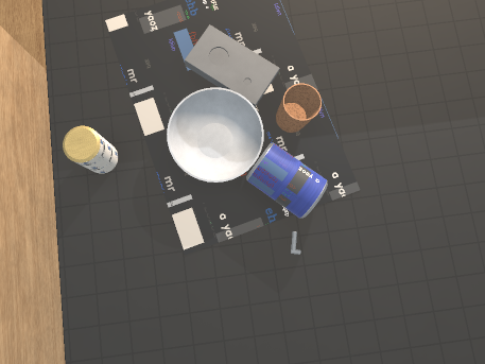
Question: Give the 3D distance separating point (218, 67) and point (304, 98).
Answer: approximately 15.2 cm

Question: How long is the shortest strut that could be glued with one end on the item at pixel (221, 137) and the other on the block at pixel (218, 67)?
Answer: approximately 1.3 cm

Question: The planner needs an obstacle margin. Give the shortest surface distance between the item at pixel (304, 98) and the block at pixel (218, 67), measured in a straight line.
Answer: approximately 3.4 cm

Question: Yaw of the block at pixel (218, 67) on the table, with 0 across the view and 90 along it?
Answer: approximately 33°

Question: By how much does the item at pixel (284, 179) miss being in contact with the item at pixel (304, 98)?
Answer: approximately 3.6 cm

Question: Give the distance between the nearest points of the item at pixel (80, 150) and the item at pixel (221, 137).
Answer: approximately 8.9 cm

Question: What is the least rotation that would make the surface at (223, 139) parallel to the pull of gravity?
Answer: approximately 90°

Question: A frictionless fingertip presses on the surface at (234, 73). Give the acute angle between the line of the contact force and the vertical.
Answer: approximately 0°

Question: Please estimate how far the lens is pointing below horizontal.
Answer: approximately 83°

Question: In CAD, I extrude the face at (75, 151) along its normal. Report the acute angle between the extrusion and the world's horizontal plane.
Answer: approximately 89°

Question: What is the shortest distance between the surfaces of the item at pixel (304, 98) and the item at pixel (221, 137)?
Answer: approximately 3.2 cm

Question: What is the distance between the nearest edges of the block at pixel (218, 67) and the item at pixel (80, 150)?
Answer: approximately 18.7 cm

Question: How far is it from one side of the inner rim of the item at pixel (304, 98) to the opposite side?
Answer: approximately 5.4 cm

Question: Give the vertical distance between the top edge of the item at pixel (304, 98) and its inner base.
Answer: approximately 9.1 cm

